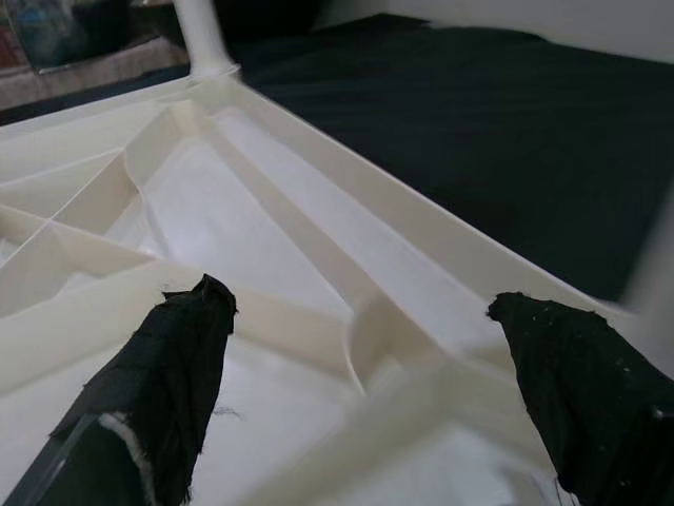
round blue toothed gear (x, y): Round blue toothed gear not visible.
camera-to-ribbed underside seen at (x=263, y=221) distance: 24.3 cm.
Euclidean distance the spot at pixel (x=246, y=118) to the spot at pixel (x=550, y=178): 25.2 cm.
